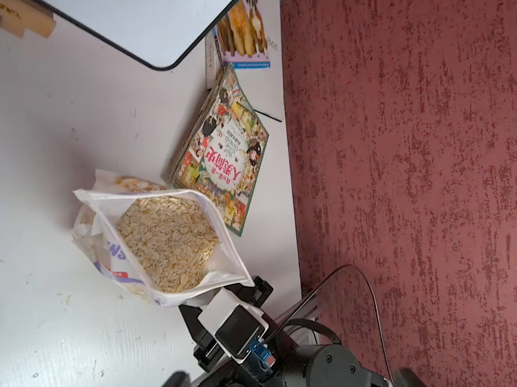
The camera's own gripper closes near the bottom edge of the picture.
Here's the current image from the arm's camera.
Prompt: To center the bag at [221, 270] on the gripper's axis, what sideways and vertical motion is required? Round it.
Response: 3in to the left, then 4in down

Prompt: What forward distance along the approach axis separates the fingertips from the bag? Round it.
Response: ~7in

